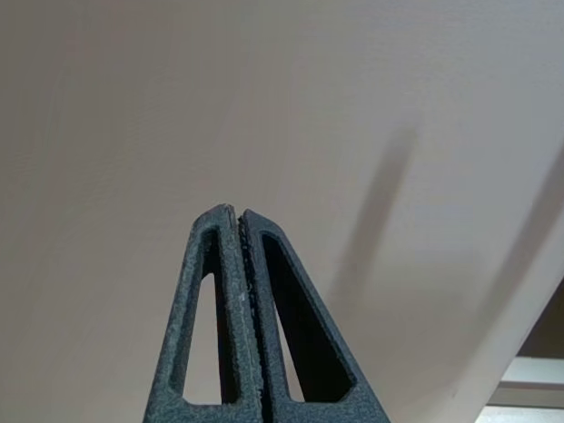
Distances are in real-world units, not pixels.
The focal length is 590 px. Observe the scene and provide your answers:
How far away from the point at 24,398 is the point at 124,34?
50.2 centimetres

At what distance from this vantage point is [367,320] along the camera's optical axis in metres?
0.699

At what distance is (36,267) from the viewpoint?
583mm

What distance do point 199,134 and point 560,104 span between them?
1.036ft

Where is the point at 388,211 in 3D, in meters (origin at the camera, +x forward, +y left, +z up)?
(0.607, -0.099, -0.002)

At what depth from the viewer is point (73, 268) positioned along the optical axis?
0.592m

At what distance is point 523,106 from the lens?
559 mm

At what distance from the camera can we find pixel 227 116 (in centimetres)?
51.7

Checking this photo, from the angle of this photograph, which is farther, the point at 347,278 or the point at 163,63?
the point at 347,278

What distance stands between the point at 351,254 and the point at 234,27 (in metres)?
0.271

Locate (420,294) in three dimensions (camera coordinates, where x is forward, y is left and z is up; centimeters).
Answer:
(68.3, -14.8, -9.4)

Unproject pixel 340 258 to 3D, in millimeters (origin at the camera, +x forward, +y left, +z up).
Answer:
(635, -56, -50)

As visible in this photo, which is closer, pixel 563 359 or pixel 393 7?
pixel 393 7

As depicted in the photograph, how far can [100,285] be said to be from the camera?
61.0cm

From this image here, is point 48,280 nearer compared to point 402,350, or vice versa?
point 48,280

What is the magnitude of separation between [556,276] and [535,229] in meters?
0.081

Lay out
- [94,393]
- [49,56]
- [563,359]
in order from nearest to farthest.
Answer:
[49,56] → [94,393] → [563,359]

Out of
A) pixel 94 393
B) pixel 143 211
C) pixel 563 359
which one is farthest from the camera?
pixel 563 359

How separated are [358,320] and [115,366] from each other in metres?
0.296

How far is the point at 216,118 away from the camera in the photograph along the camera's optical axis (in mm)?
516

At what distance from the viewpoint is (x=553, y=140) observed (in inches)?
23.06

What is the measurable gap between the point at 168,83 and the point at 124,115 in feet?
0.160

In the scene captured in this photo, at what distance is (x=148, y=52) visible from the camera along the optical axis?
18.56 inches
